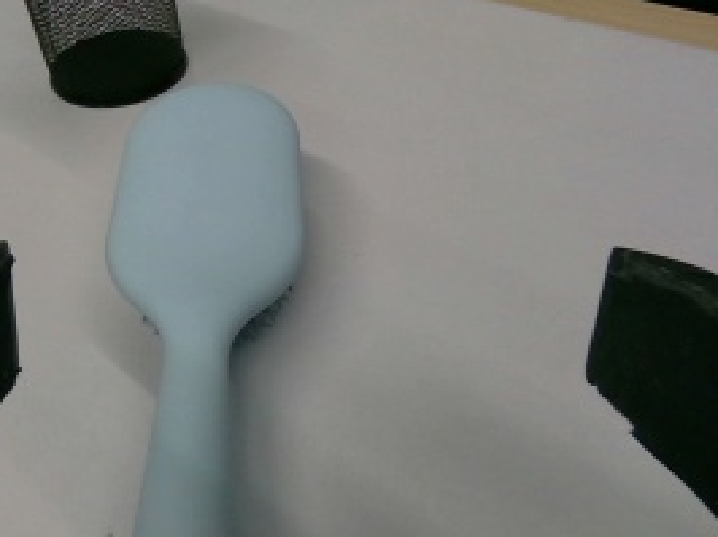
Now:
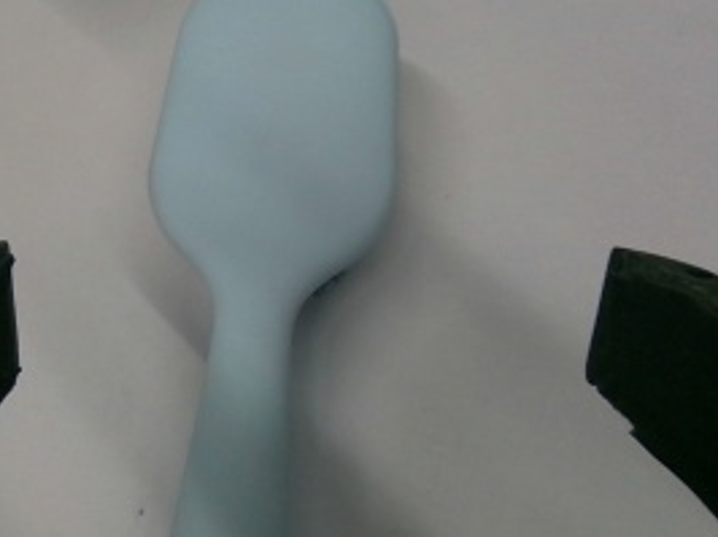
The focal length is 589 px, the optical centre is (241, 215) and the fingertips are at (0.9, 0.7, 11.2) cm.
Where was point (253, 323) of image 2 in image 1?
[194, 350]
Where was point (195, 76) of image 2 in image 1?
[139, 169]
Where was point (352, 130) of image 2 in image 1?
[264, 196]
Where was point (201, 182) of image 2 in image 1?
[147, 244]
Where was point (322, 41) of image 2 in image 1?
[236, 135]
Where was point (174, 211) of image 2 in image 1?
[127, 270]
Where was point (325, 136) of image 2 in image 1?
[243, 201]
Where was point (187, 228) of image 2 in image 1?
[139, 280]
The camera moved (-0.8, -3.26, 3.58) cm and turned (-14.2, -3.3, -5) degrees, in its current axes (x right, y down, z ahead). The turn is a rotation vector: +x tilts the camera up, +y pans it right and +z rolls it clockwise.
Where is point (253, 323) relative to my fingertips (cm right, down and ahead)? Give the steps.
In image 1: (194, 350)
Lens distortion: small
Corrected for the turn = (194, 350) rotated by (14.2, 3.3, 5) degrees = (224, 199)
Parallax in y = 199 - 323 = -124 px
Pixels from centre = 199 - 215 = -16 px
Depth = (focal length · move down - pixels from centre · move ahead) / parallax = (589 · (-3.26) - (-16) · 3.58) / (-124) = (-1920.14 - (-57.28)) / (-124) = -1862.86 / (-124) = 15.0 cm
Right of the camera = (x - centre x) · depth / focal length = (253 - 241) · 15.0 / 589 = 0.3 cm
Down from the camera = (y - centre y) · depth / focal length = (323 - 215) · 15.0 / 589 = 2.8 cm
Offset = (right, down, depth) - fingertips = (0.3, 2.8, 15.0) - (0.9, 0.7, 11.2) = (-0.6, 2.1, 3.8) cm
Between the fingers? no
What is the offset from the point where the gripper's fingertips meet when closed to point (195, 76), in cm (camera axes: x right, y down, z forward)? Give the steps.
In image 1: (139, 169)
Lens distortion: small
Corrected for the turn = (139, 169) rotated by (14.2, 3.3, 5) degrees = (180, 9)
Parallax in y = 9 - 76 = -67 px
Pixels from centre = 9 - 215 = -206 px
Depth = (focal length · move down - pixels from centre · move ahead) / parallax = (589 · (-3.26) - (-206) · 3.58) / (-67) = (-1920.14 - (-737.48)) / (-67) = -1182.66 / (-67) = 17.7 cm
Right of the camera = (x - centre x) · depth / focal length = (195 - 241) · 17.7 / 589 = -1.4 cm
Down from the camera = (y - centre y) · depth / focal length = (76 - 215) · 17.7 / 589 = -4.2 cm
Offset = (right, down, depth) - fingertips = (-1.4, -4.2, 17.7) - (0.9, 0.7, 11.2) = (-2.3, -4.9, 6.5) cm
Between the fingers? no
